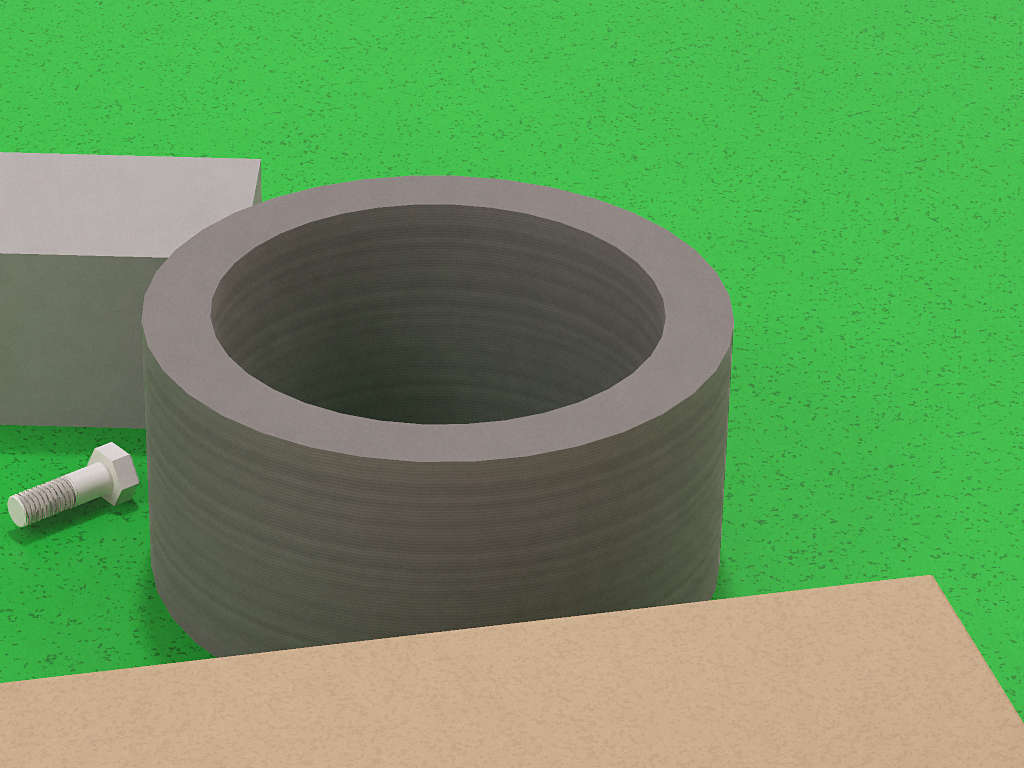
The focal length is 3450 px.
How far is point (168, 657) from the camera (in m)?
0.571
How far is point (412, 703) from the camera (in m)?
0.499
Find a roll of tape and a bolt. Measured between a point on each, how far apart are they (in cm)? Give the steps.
Roll of tape: pixel (431, 345), depth ≈ 62.4 cm
Bolt: pixel (79, 487), depth ≈ 60.4 cm
Gap across the image ≈ 6.6 cm
Depth gap = 62.4 - 60.4 = 2.0 cm
Total distance = √(gap across the image² + depth gap²) = √(6.6² + 2.0²) = 6.9 cm
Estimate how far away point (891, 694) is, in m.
0.503
